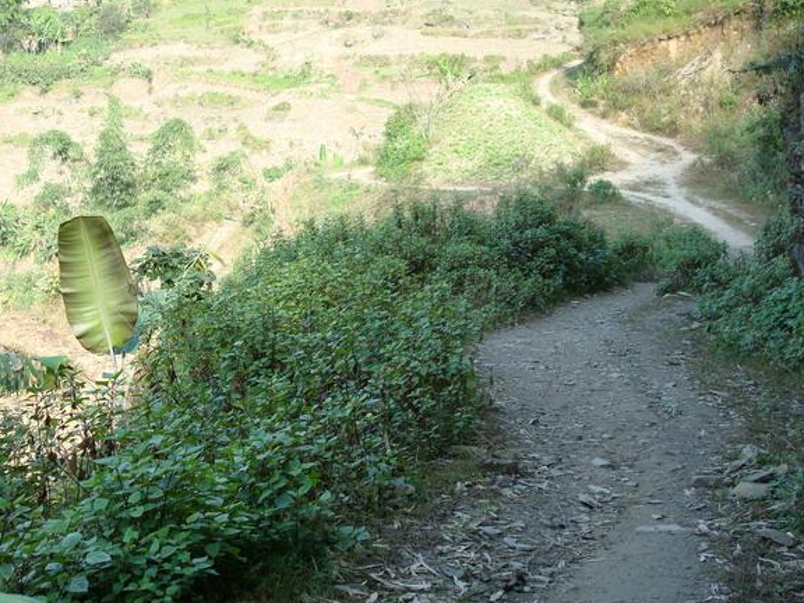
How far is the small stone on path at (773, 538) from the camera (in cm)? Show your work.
Endpoints: (755, 527), (793, 544)
True size ≈ 15.5 cm
Size in the image = √((793 − 755)² + (544 − 527)²) = 42 px
Focal length ≈ 1070 px
Depth = focal length × true size ÷ size in the image = 1070 × 15.5 ÷ 42 = 394.9 cm
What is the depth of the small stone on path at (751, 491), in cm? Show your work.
Endpoints: (732, 489), (770, 493)
True size ≈ 16.3 cm
Size in the image = √((770 − 732)² + (493 − 489)²) = 38 px
Depth = focal length × true size ÷ size in the image = 1070 × 16.3 ÷ 38 = 459.0 cm
